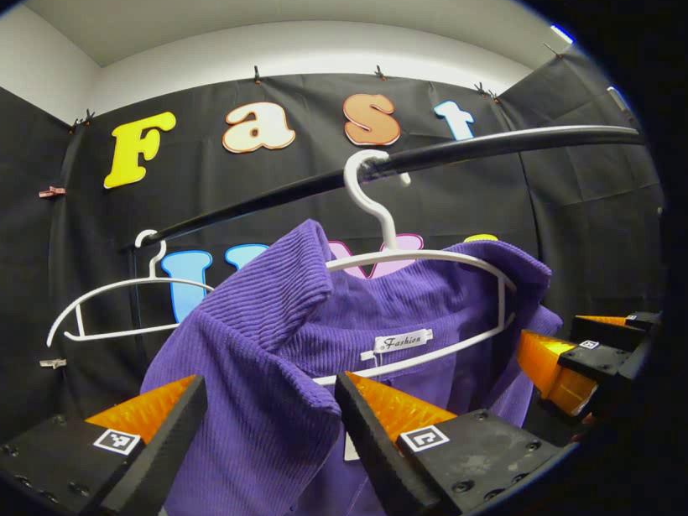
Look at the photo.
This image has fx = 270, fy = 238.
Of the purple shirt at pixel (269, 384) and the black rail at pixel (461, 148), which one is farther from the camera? the black rail
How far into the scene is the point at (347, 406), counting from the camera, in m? about 0.116 m
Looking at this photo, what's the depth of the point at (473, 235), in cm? about 81.8 cm
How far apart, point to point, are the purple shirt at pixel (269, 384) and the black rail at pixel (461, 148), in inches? about 8.7 in
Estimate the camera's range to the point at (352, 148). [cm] about 79.8 cm
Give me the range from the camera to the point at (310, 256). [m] about 0.154 m
